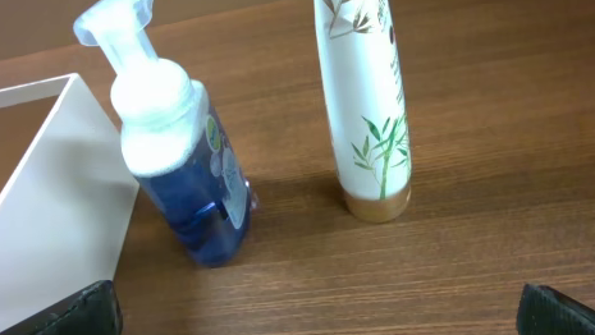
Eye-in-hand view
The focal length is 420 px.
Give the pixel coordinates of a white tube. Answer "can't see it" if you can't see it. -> (362, 76)
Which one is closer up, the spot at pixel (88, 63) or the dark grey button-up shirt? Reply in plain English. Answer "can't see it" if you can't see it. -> can't see it
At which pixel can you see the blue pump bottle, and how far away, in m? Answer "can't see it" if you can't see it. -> (178, 140), 0.224 m
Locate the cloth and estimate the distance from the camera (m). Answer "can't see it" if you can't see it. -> can't see it
